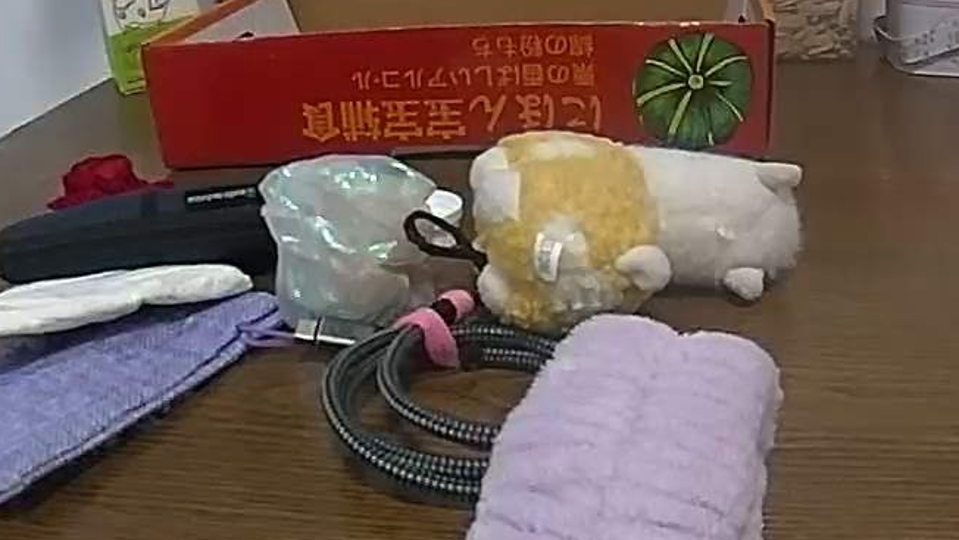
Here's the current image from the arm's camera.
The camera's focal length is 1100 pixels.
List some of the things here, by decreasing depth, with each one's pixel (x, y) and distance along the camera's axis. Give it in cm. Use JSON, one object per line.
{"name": "clear plastic bag", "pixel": [346, 262], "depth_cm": 35.8}
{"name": "coiled black cable", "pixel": [387, 361], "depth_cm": 32.1}
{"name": "plush toy", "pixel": [568, 228], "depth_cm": 31.8}

